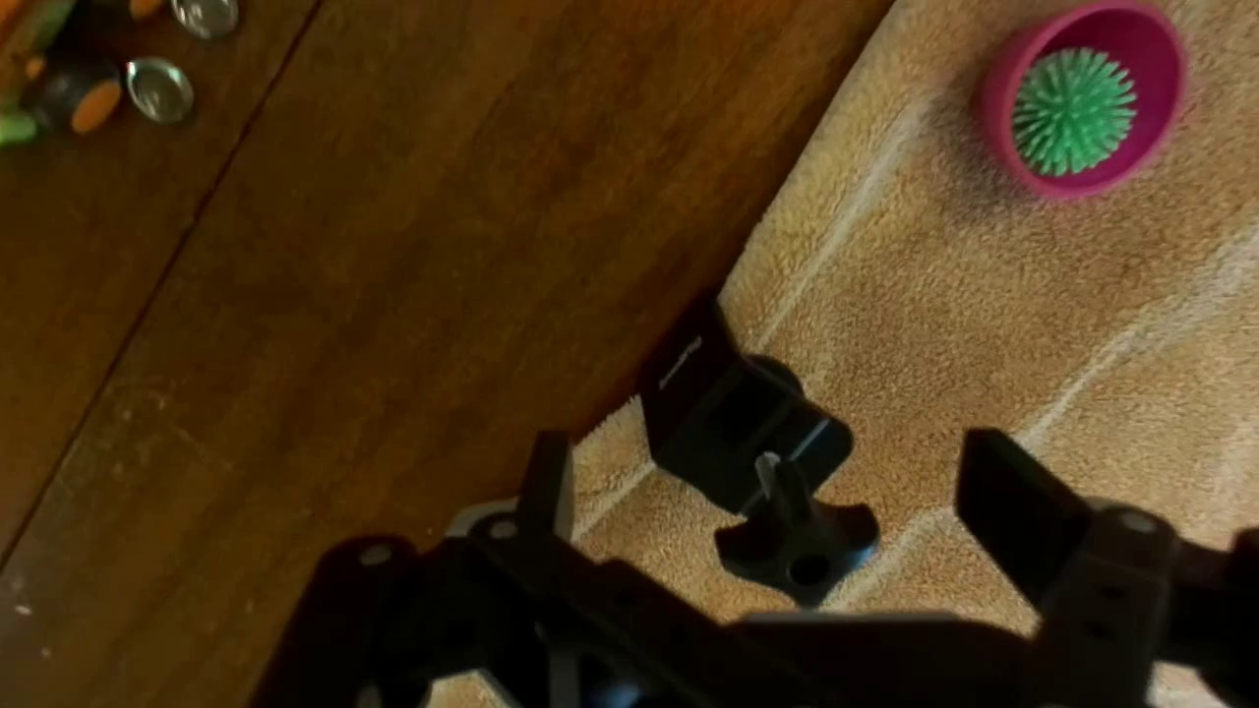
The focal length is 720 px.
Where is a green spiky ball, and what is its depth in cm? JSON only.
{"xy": [1075, 110], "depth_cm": 22.1}
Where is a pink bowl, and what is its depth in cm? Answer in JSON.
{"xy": [1166, 89], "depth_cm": 22.3}
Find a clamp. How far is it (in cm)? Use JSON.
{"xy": [733, 424], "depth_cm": 23.2}
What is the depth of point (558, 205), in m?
0.262
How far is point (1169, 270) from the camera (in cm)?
28.1
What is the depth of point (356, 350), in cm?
28.2
